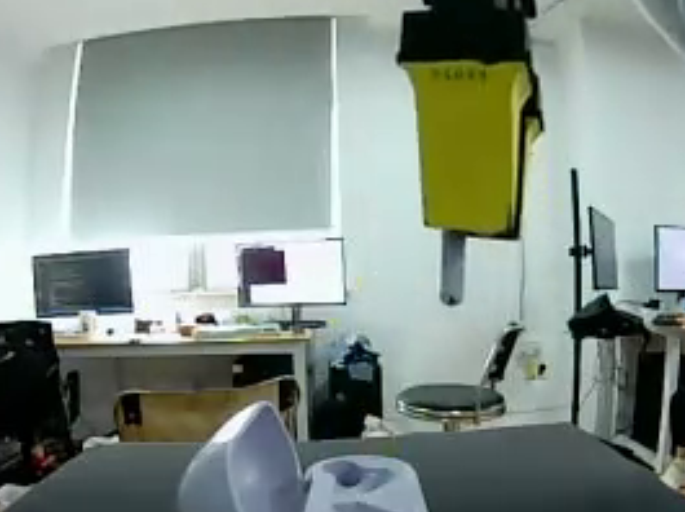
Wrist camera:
Estimate the distance from the camera to pixel (161,417). [cm] Leave out the unit. Answer: 131
Estimate the distance from the camera to pixel (425,86). [cm] Leave out the unit. Answer: 11
Estimate the distance from the camera to pixel (316,257). [cm] Leave out the unit. Answer: 272
Estimate the distance from the camera to pixel (670,433). [cm] Leave out the unit. Answer: 201
Estimate the distance from the camera to pixel (608,500). [cm] Leave out the unit. Answer: 43
Estimate the distance from the camera to pixel (84,327). [cm] Leave out the unit. Answer: 245
Less than 4.3 centimeters from the camera: is that where pixel (453,16) is? Answer: No.
